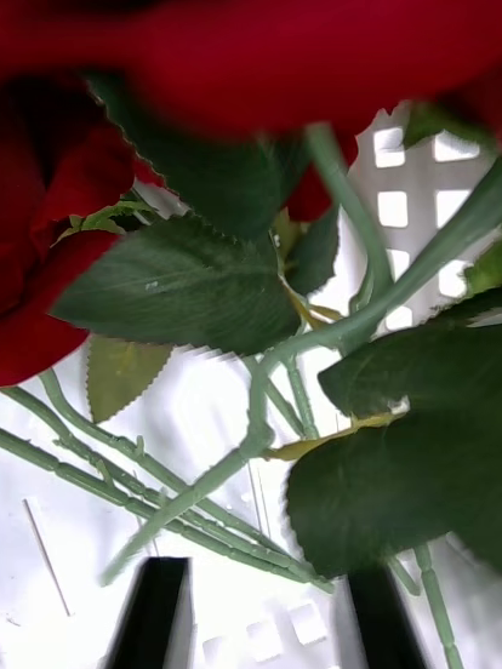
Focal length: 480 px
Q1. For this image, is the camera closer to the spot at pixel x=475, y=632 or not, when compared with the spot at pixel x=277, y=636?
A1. yes

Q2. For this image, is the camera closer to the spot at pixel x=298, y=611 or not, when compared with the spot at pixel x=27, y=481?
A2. no

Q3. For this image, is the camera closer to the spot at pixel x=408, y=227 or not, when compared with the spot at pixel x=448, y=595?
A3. yes

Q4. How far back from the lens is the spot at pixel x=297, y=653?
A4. around 247 mm

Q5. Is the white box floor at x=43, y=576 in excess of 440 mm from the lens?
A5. no

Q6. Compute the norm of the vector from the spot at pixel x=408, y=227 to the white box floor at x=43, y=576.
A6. around 237 mm

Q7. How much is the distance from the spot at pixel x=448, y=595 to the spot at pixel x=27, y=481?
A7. around 207 mm

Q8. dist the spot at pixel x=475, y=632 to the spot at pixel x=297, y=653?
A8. around 90 mm

